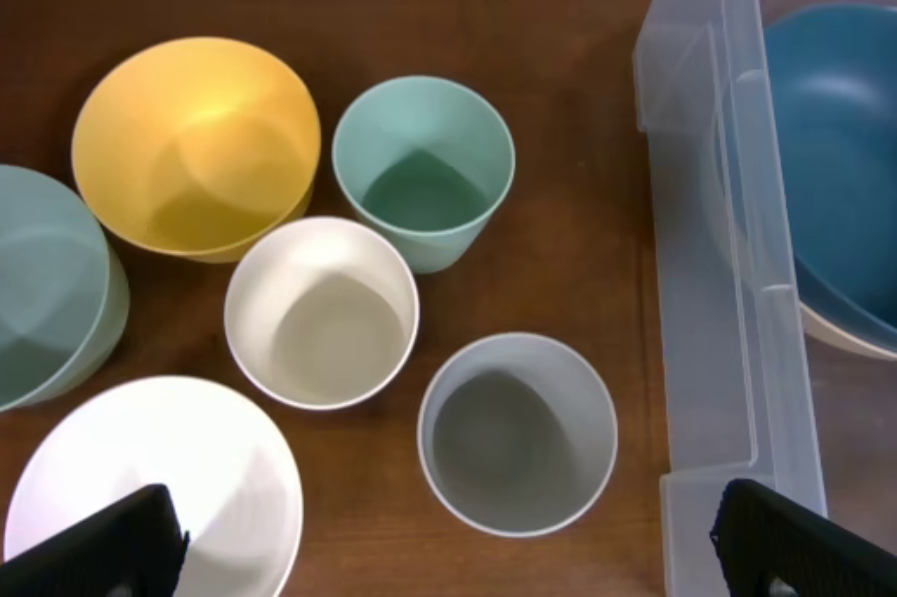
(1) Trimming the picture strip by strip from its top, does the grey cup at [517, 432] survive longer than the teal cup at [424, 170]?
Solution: Yes
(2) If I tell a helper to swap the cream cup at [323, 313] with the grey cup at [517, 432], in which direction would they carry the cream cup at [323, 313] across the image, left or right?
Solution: Right
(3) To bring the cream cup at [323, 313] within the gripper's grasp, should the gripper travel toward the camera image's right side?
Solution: No
